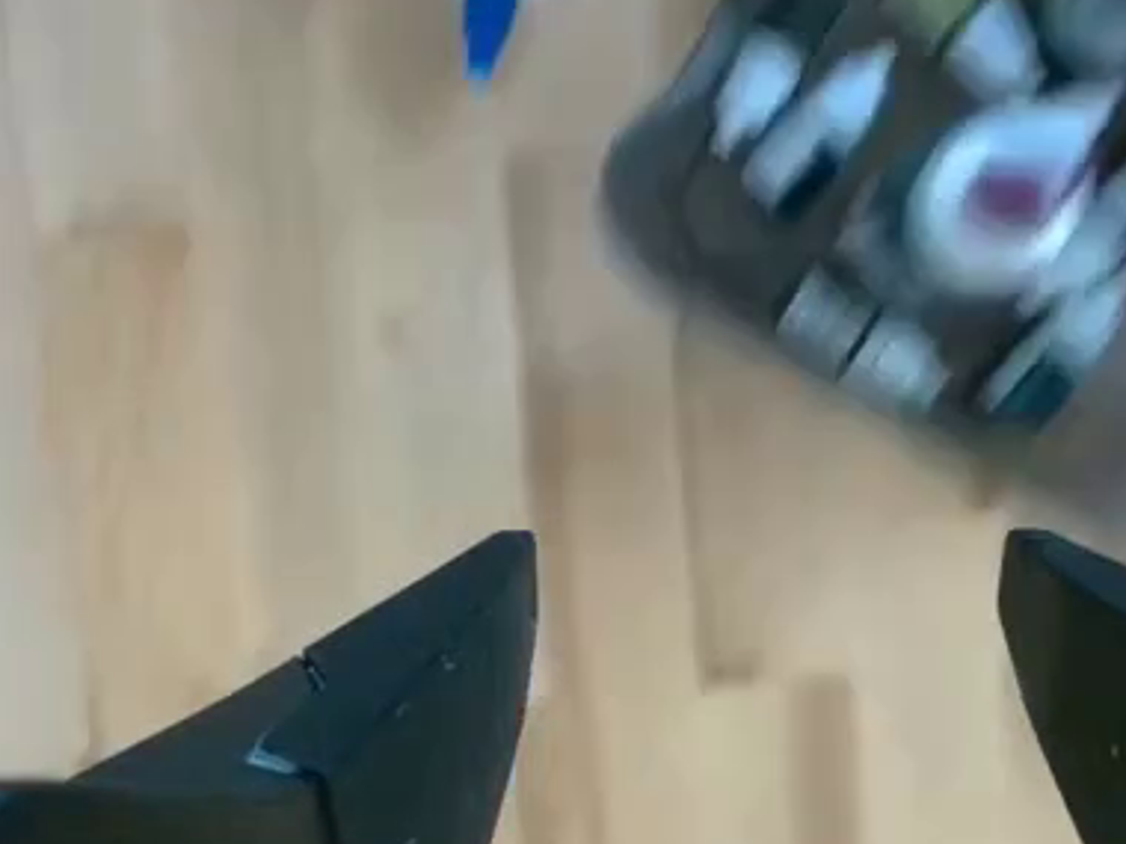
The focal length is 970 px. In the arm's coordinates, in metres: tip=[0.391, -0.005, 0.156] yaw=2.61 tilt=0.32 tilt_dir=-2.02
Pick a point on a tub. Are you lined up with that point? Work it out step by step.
Tub: at (1059, 158)
Going straight down, the gripper lands at: (756, 463)
Gap right in the picture ≈ 0.078 m
Gap up in the picture ≈ 0.081 m
Picture right, in the arm's axes = (cos(yaw), sin(yaw)) = (cos(2.61), sin(2.61)) = (-0.862, 0.507)
Picture up, in the arm's axes = (-sin(yaw), cos(yaw)) = (-0.507, -0.862)
Move = gap right * picture right + gap up * picture up = 0.078 * (-0.862, 0.507) + 0.081 * (-0.507, -0.862) = (-0.108, -0.030) m
Goal = tip + move = (0.391, -0.005) + (-0.108, -0.030) = (0.283, -0.035) m
Length of the move = sqrt((-0.108)^2 + (-0.030)^2) = 0.112 m
Lined up (within 0.02 m)? 0.112 >= 0.02, so no
